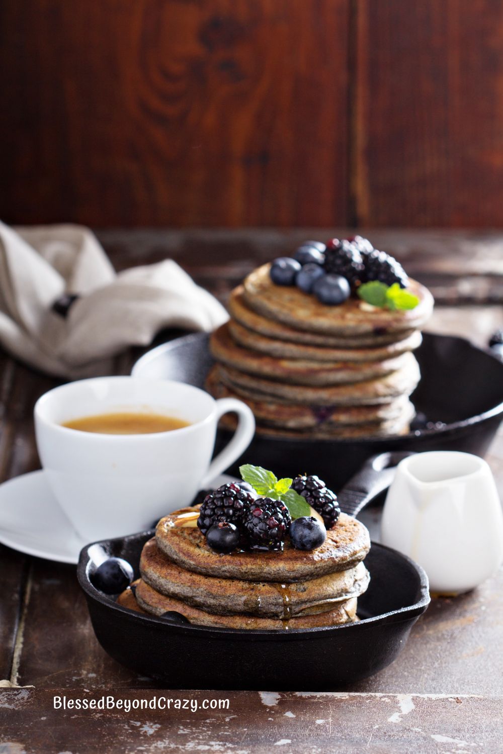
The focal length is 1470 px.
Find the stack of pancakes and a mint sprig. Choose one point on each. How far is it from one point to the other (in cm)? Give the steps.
Stack of pancakes: pixel (251, 580), depth ≈ 59.6 cm
Mint sprig: pixel (274, 488), depth ≈ 63.1 cm
Difference in the image plane ≈ 3.6 cm
Depth difference = 63.1 - 59.6 = 3.5 cm
Total distance = √(difference in the image plane² + depth difference²) = √(3.6² + 3.5²) = 5.0 cm
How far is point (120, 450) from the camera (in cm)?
70.6
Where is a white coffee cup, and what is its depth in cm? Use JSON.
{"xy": [131, 460], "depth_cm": 71.0}
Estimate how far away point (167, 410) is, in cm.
78.2
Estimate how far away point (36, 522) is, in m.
0.76
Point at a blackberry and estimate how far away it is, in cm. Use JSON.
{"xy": [224, 506], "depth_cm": 60.4}
